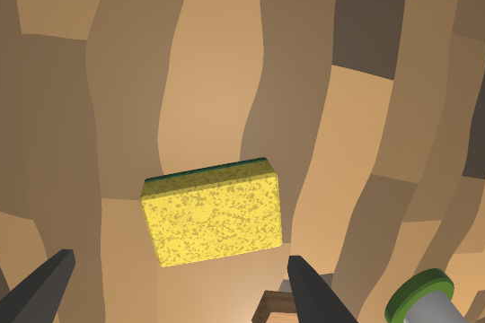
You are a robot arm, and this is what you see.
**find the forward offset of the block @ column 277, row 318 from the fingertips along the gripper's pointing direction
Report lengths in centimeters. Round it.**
The remaining forward travel before the fingers are even with the block @ column 277, row 318 is 9 centimetres.

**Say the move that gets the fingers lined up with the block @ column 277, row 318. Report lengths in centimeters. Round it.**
The in-plane displacement between the gripper axis and the block @ column 277, row 318 amounts to 7 centimetres right and 13 centimetres down.

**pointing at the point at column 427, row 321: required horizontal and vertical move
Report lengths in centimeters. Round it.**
Lining up the fingers on the point at column 427, row 321 means moving them 23 centimetres right and 15 centimetres down.

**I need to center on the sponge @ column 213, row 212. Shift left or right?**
The lateral correction needed for the sponge @ column 213, row 212 is to the right.

